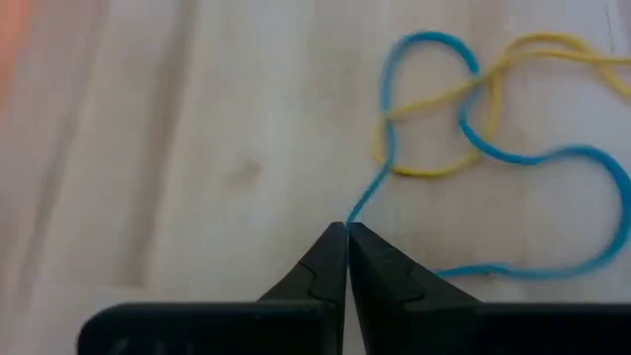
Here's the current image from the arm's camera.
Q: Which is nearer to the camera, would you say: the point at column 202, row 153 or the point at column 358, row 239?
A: Should be the point at column 358, row 239.
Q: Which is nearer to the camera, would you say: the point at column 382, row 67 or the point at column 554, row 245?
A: Should be the point at column 554, row 245.
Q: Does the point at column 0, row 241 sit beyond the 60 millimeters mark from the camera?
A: Yep.
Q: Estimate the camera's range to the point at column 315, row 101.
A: Roughly 128 millimeters.
